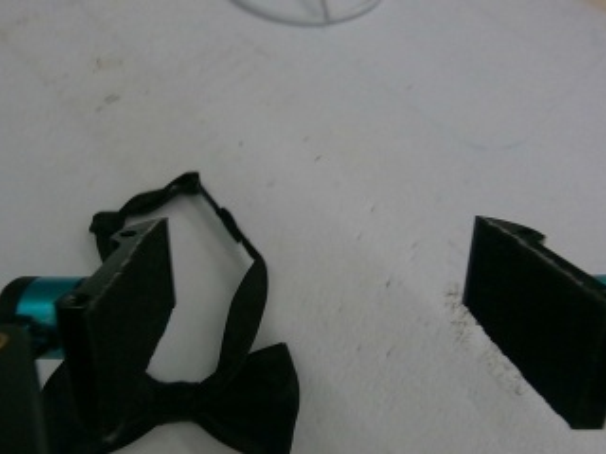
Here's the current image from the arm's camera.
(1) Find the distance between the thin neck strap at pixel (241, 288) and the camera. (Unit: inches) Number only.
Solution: 8
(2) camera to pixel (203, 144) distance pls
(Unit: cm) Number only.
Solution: 23
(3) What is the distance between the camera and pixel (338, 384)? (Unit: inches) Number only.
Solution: 7
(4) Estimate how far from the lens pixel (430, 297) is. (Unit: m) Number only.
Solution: 0.21
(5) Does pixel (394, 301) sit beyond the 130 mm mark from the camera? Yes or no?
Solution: Yes.
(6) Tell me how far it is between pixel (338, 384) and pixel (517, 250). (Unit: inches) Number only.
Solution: 5
